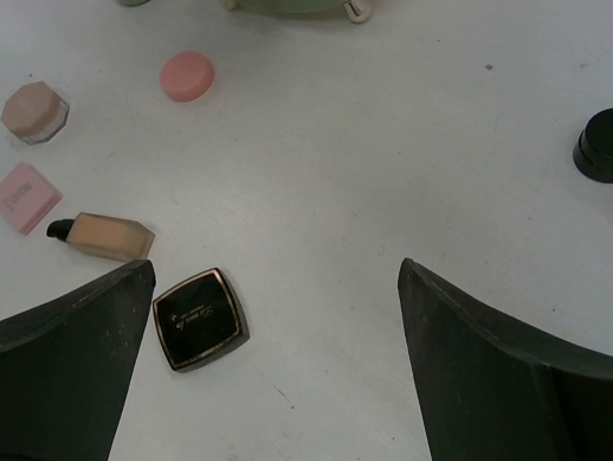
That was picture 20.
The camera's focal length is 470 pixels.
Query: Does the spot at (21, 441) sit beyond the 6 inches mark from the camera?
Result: nope
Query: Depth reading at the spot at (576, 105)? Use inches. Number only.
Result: 14.8
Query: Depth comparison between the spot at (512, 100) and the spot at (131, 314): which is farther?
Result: spot at (512, 100)
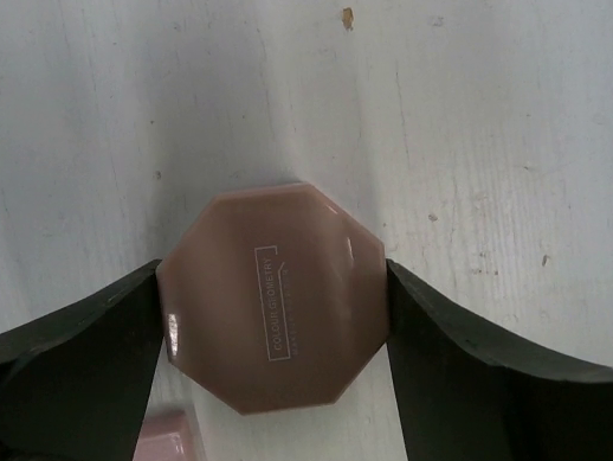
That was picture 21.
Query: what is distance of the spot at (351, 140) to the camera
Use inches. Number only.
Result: 5.9
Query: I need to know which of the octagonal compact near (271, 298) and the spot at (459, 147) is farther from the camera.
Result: spot at (459, 147)
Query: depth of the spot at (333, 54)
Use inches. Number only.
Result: 5.8
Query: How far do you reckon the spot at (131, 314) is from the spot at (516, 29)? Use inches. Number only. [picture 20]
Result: 16.8
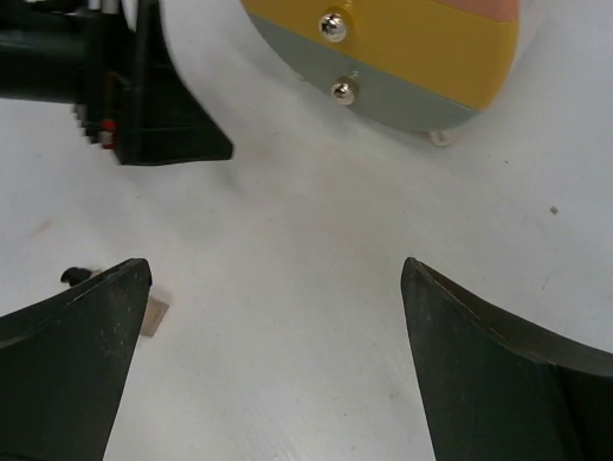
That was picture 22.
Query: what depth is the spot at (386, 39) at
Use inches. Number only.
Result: 11.7
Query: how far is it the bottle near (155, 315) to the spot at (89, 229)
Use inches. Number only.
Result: 4.9
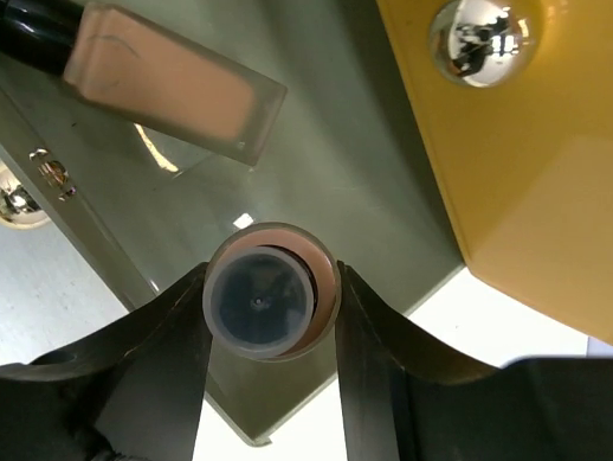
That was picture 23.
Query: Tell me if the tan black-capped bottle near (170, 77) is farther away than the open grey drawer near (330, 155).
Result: nope
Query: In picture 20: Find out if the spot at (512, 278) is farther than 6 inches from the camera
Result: yep
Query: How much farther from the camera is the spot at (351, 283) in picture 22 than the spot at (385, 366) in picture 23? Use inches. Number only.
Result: 12.5
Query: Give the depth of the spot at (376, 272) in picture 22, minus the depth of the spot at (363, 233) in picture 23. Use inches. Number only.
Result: 7.3
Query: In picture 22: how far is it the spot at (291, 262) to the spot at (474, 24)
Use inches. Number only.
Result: 9.2
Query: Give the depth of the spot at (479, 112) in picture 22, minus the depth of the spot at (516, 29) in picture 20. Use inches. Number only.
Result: -4.3
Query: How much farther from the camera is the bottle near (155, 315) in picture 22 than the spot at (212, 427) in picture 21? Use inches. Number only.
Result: 9.5
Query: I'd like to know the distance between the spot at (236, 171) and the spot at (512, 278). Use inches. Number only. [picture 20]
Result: 9.8
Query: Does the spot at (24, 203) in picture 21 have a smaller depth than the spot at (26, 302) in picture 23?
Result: yep
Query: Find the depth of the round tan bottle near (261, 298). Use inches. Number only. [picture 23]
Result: 4.4
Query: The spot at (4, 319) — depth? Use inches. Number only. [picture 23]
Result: 7.6
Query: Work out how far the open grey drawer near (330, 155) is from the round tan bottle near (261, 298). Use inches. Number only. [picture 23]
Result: 4.4
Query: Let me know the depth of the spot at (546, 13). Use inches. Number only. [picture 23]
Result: 3.6
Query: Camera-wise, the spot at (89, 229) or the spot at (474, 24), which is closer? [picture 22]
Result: spot at (474, 24)
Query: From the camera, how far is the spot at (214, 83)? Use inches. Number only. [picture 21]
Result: 5.7
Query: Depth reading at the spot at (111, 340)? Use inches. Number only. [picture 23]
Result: 3.2
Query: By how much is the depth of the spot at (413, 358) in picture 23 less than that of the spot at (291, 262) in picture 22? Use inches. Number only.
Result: 12.9
